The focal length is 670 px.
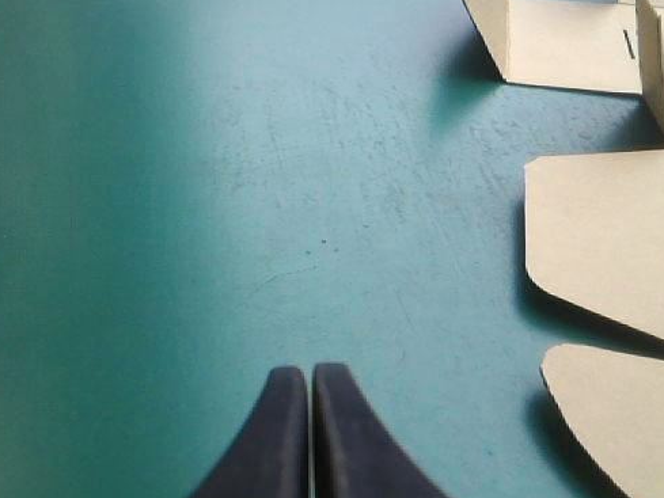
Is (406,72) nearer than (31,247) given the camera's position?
No

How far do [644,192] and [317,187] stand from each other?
215mm

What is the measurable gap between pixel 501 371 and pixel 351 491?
0.28 metres

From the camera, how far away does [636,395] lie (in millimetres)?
333

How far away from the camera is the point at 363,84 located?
0.55m

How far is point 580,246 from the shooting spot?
41.2 centimetres

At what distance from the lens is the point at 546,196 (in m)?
0.45

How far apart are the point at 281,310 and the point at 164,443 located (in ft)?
0.32

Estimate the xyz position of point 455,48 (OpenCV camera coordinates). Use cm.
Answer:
(11.1, -18.1, 60.7)

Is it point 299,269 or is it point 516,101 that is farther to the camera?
point 516,101

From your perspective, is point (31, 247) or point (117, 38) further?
point (117, 38)

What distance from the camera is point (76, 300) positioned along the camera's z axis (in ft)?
1.21

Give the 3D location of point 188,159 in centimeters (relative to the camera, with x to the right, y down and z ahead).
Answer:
(-10.2, -6.4, 47.0)

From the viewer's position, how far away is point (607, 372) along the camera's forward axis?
0.34 metres

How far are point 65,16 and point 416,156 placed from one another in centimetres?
38.8

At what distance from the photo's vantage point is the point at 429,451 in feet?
1.01

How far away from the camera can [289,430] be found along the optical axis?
9.2cm

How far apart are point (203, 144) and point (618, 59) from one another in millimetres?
367

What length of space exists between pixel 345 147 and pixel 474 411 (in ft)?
0.75

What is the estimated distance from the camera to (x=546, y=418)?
322 millimetres

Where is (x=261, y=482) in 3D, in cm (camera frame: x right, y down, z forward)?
(-0.8, 2.8, 8.0)
